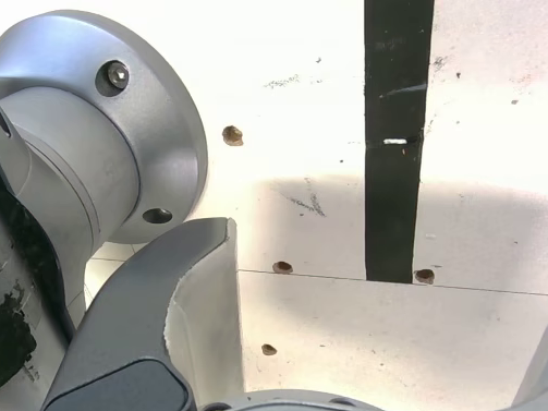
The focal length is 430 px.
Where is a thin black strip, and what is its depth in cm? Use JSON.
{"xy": [398, 24], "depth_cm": 13.2}
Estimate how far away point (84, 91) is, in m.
0.16
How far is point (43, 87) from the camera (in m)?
0.16
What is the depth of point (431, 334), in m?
0.21
